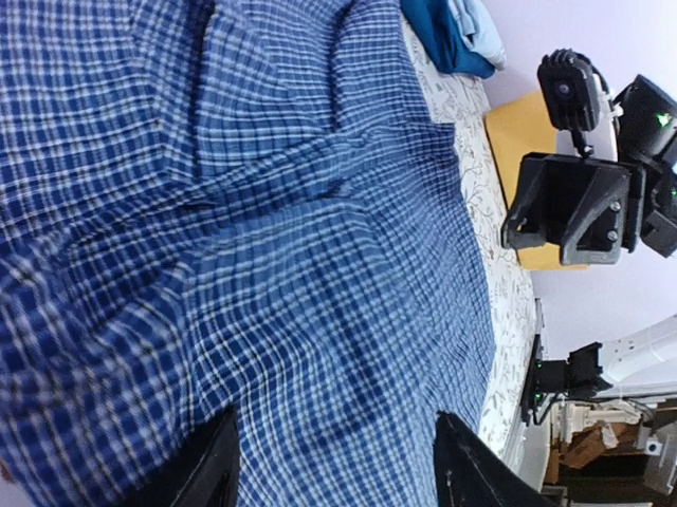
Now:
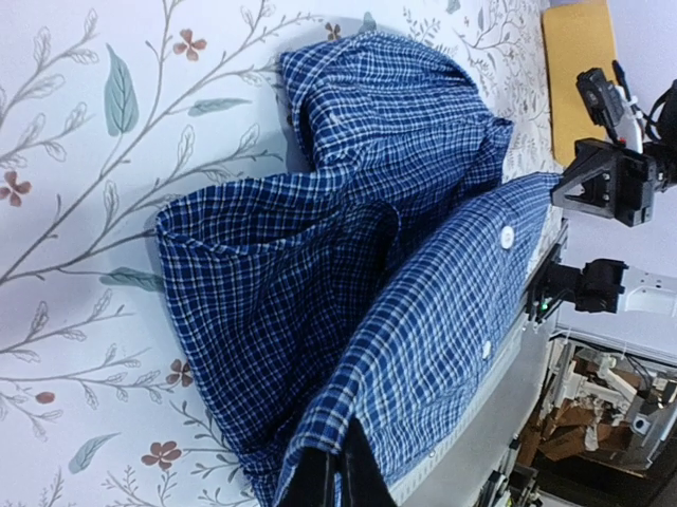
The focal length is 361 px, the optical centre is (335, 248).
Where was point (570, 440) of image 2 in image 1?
[589, 445]
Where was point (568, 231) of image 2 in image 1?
[543, 313]
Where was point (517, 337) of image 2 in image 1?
[520, 448]
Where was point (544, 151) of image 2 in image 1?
[512, 273]
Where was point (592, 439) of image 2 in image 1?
[611, 437]
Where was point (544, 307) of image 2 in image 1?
[538, 410]
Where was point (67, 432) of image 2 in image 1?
out of view
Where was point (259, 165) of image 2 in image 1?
out of view
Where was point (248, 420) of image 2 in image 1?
out of view
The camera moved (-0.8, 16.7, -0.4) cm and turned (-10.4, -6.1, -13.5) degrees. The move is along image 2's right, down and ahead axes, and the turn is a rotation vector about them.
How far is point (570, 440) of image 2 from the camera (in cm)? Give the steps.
In image 1: (589, 445)
Lens distortion: too large to triangulate
Estimated depth ≈ 325.0 cm
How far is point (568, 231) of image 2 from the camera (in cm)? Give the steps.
In image 1: (543, 313)
Lens distortion: too large to triangulate
Estimated depth ≈ 70.8 cm
